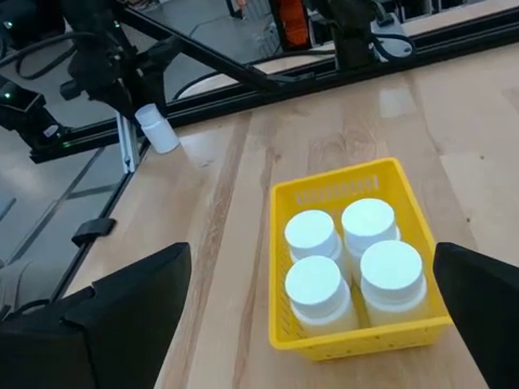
[request] Not the length, the width: how wide is the white cap near x=315, y=284?
[A] 0.019 metres
[B] 0.034 metres
[C] 0.062 metres
[D] 0.010 metres
[reply] [B]
[request] I want to know how far the yellow basket is from the camera.
[A] 0.582 metres
[B] 0.310 metres
[C] 1.094 metres
[reply] [B]
[request] how far away is the white cap near x=315, y=284 from the camera in this shot
[A] 0.213 metres
[B] 0.104 metres
[reply] [A]
